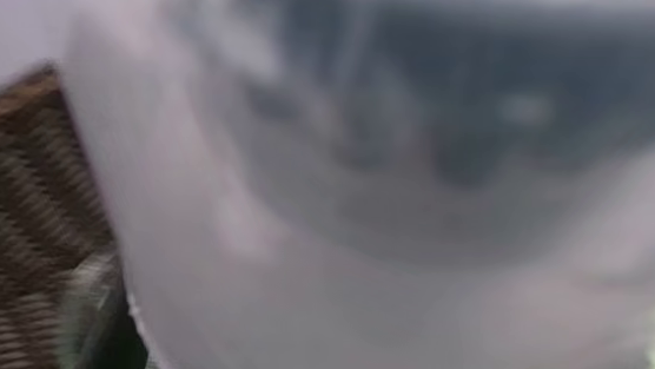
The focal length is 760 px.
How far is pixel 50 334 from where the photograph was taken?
34.9cm

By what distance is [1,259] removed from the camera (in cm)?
34.6

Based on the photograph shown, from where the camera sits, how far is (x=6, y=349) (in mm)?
348

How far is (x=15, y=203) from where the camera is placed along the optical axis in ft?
1.09

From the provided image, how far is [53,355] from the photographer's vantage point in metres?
0.34

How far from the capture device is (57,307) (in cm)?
35.7
